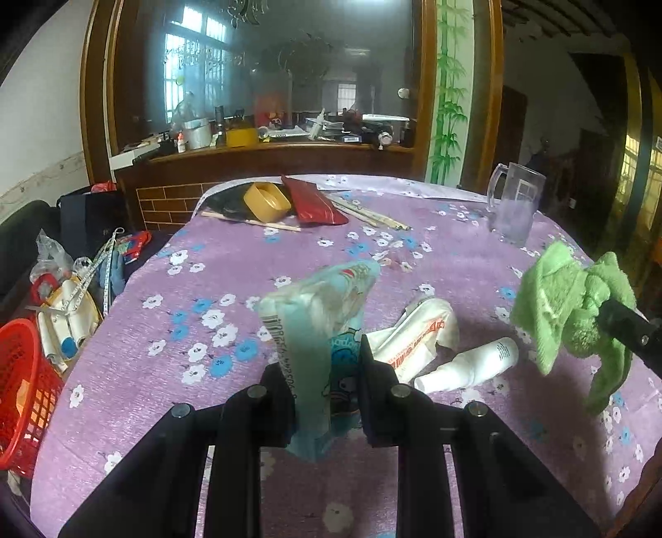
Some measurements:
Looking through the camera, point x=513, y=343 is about 6.6 inches away.
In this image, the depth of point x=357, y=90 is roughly 28.0 inches.
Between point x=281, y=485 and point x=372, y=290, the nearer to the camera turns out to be point x=281, y=485.
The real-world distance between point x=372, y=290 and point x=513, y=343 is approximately 6.1 inches.
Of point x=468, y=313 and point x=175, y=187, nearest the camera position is point x=468, y=313.
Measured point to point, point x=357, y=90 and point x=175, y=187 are 29.2 inches apart.
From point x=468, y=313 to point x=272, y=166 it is 26.8 inches.
